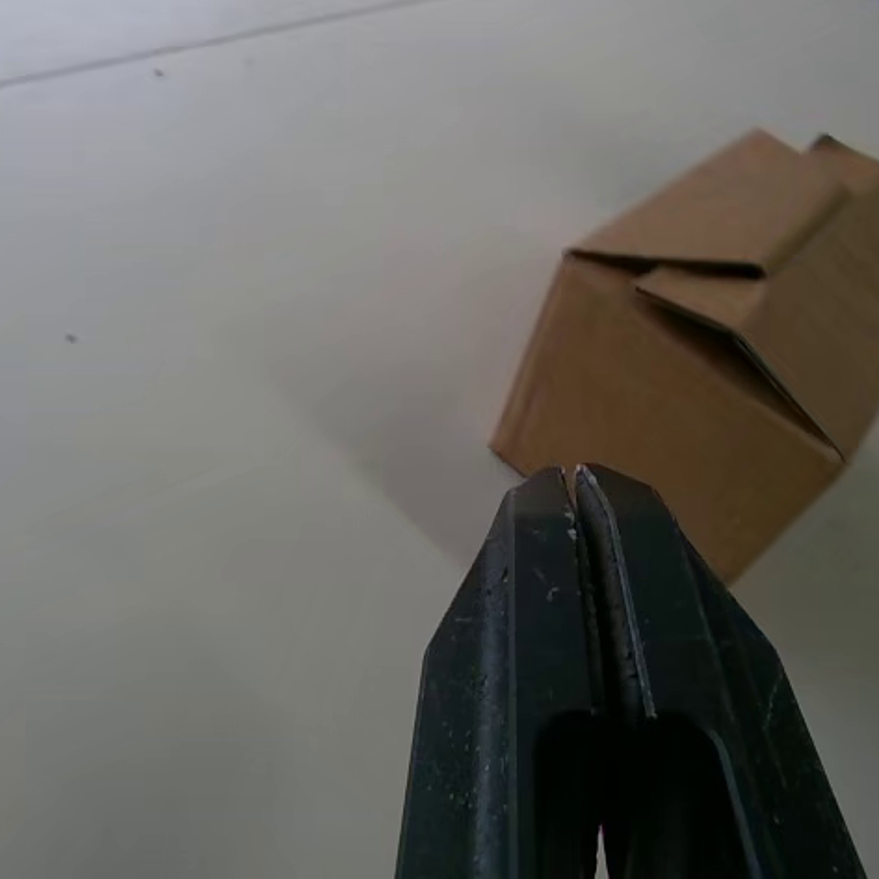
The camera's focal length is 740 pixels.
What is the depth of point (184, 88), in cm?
25.5
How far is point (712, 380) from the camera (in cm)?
14.3
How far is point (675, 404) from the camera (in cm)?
15.0
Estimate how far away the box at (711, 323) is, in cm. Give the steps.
Actual size ≈ 7.1 cm
Edges: (578, 243), (873, 420)
Apparent size = √((873 − 578)² + (420 − 243)²) = 344 px
Depth = focal length × actual size ÷ apparent size = 740 × 7.1 ÷ 344 = 15.3 cm
